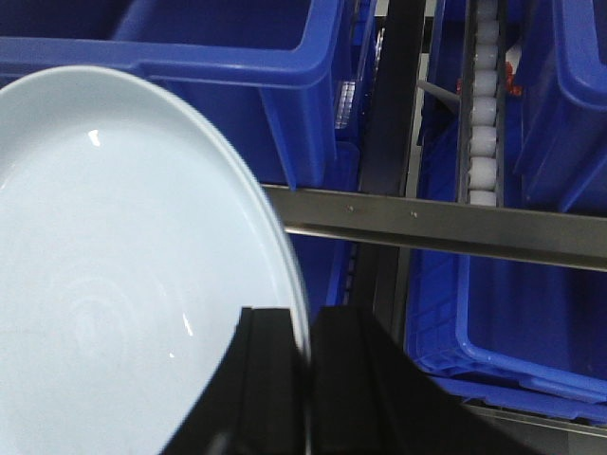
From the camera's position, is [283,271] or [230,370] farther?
[283,271]

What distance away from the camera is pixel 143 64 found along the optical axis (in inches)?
12.13

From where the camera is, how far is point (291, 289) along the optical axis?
11.3cm

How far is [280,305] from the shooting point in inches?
5.09

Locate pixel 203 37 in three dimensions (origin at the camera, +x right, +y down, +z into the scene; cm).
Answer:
(-12.6, -22.0, 59.2)

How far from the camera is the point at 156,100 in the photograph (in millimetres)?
136

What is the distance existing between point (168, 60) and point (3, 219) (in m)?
0.167

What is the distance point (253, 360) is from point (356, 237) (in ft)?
1.286

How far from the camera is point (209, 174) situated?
0.142 m

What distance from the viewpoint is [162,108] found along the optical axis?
13.8cm

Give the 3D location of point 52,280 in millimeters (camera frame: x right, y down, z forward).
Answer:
(-86, 23, 162)

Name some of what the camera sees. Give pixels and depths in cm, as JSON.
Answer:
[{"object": "pale bluish-white plate", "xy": [123, 275], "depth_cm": 15.2}]

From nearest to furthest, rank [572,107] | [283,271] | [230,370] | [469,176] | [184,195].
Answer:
[230,370] < [283,271] < [184,195] < [572,107] < [469,176]

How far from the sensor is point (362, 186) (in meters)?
0.427

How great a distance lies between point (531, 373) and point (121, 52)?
24.62 inches

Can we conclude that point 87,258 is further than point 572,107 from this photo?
No

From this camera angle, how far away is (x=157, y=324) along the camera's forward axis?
147 mm

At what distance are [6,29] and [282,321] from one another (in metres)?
0.490
